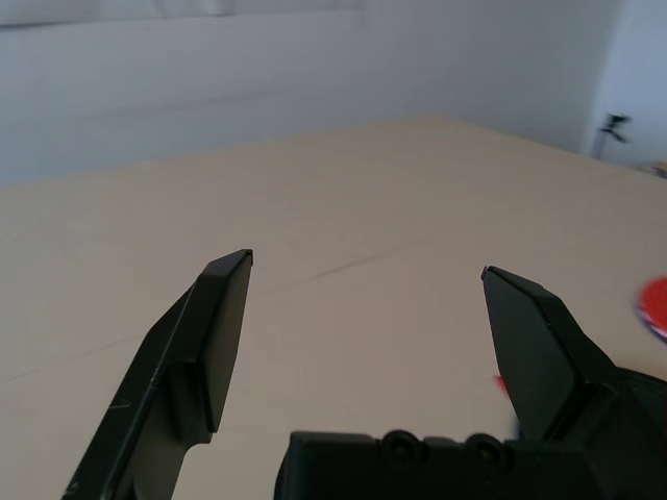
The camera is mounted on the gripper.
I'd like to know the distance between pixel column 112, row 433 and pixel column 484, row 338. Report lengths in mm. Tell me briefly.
The distance separating pixel column 112, row 433 and pixel column 484, row 338 is roughly 343 mm.
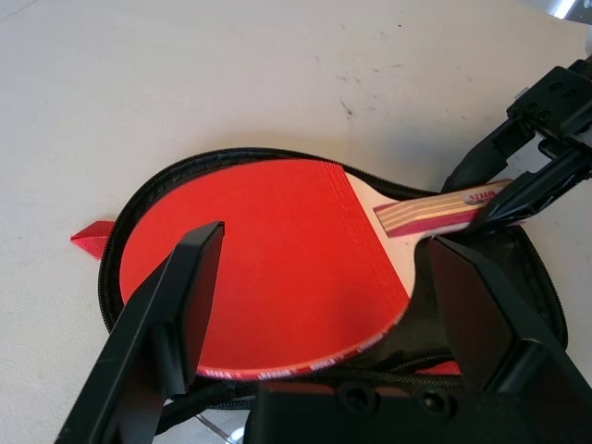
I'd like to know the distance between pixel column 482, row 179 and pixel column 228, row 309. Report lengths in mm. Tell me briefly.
The distance separating pixel column 482, row 179 and pixel column 228, row 309 is roughly 188 mm.
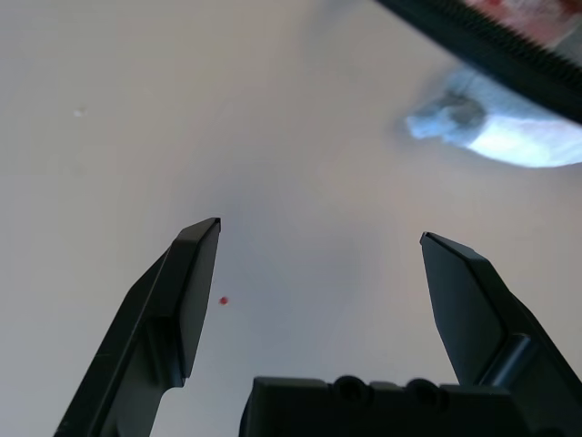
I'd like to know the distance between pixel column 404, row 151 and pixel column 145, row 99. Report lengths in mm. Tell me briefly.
The distance separating pixel column 404, row 151 and pixel column 145, row 99 is roughly 160 mm.
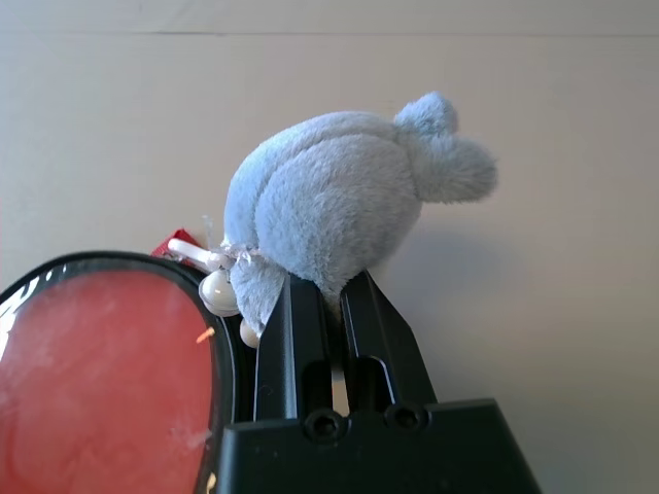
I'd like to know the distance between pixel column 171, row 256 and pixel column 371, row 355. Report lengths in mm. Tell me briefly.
The distance separating pixel column 171, row 256 and pixel column 371, row 355 is roughly 177 mm.
